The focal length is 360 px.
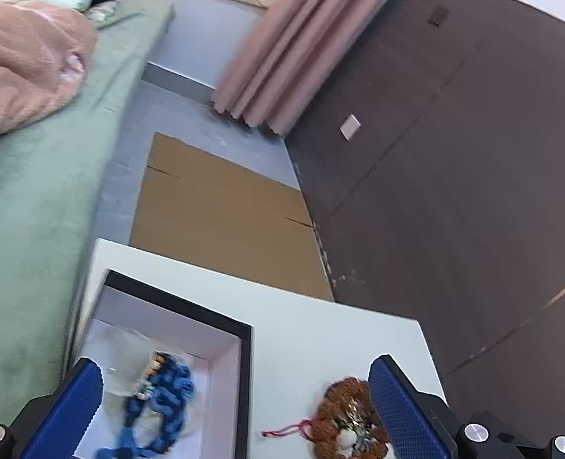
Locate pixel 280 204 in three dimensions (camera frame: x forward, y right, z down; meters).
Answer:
(1.437, -0.007, -0.103)

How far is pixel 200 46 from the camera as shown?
151.3 cm

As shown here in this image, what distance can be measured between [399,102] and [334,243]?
59.1 cm

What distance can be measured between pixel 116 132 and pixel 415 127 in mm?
1001

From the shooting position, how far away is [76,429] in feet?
0.240

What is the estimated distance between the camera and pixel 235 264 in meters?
1.045

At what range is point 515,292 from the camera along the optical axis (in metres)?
0.694

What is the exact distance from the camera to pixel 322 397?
0.307 metres

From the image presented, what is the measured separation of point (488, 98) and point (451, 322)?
0.662 meters

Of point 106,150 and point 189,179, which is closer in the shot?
point 106,150

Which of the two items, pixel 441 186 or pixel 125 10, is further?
pixel 441 186

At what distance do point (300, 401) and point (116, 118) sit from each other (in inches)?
16.92

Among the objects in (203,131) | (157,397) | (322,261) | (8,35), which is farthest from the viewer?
(203,131)

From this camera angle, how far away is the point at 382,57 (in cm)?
139.0

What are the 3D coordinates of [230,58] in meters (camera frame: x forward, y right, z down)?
(1.585, -0.226, -0.836)

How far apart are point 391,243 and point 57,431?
1.089 metres

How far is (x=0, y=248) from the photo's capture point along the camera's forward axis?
21.5 cm

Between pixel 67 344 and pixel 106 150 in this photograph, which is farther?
pixel 106 150

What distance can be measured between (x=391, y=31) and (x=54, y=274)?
1617 mm

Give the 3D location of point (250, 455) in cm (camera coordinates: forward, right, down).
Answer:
(22.7, -1.9, 16.8)

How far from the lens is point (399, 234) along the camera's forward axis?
1063 millimetres

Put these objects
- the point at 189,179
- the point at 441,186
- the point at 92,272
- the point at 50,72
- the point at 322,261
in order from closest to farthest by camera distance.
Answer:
the point at 92,272 < the point at 50,72 < the point at 441,186 < the point at 189,179 < the point at 322,261

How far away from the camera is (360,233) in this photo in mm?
1211
